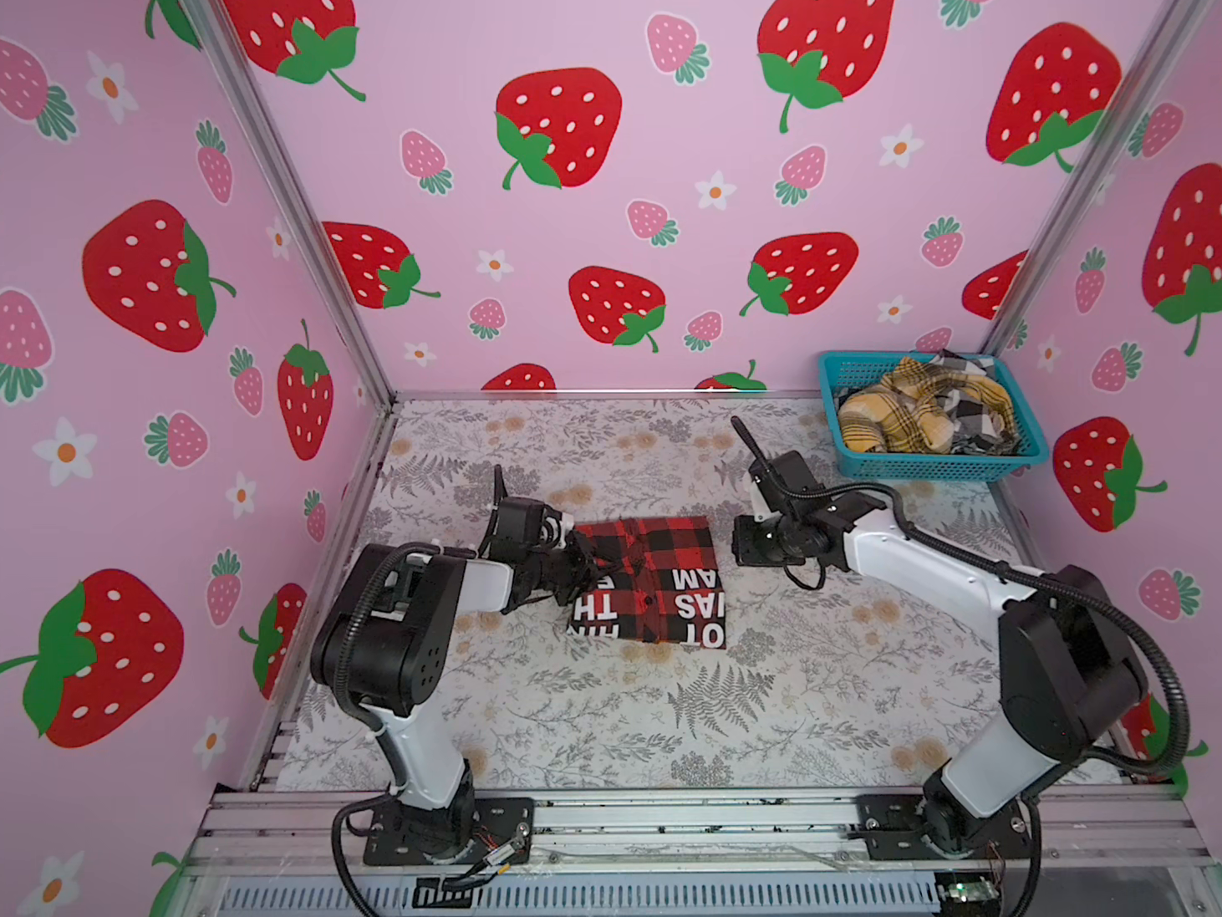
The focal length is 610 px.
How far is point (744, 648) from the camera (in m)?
0.91
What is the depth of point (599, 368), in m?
1.22
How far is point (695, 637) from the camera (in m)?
0.89
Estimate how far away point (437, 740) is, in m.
0.61
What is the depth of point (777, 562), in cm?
79.4
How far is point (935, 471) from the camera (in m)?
1.07
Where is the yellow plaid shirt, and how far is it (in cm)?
(915, 410), 107.6 cm
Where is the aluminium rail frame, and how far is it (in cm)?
(786, 852), 74.2 cm
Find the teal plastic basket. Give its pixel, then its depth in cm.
(892, 410), 106.1 cm
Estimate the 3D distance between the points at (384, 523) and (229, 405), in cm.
31.0
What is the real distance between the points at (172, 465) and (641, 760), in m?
0.68
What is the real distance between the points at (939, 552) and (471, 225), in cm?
84.1
